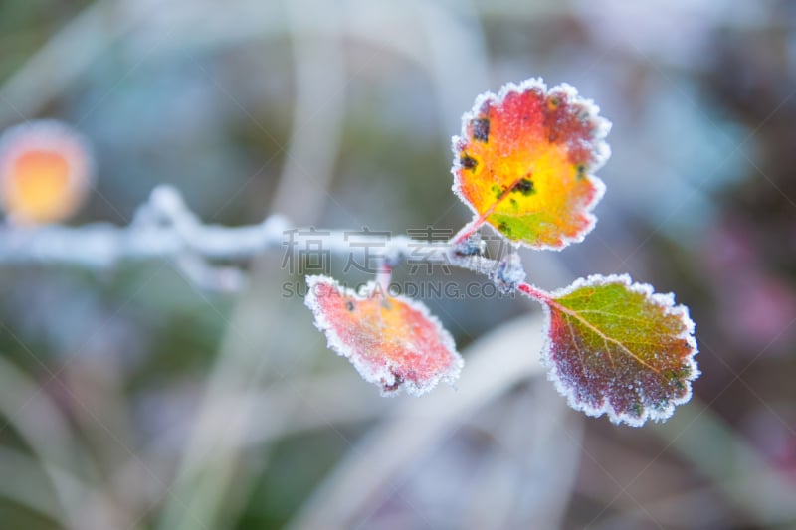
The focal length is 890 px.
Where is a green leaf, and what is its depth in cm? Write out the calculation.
Position in the image: (620, 349)
Edge pixels: (546, 297), (690, 397)
Size in the image = sqrt((690 - 546)^2 + (397 - 297)^2) = 175 px
Real size ≈ 1.7 cm
Distance = focal length * real size / size in the image = 890 * 1.7 / 175 = 8.6 cm
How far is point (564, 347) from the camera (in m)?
0.088
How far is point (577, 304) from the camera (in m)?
0.088
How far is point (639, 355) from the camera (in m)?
0.087
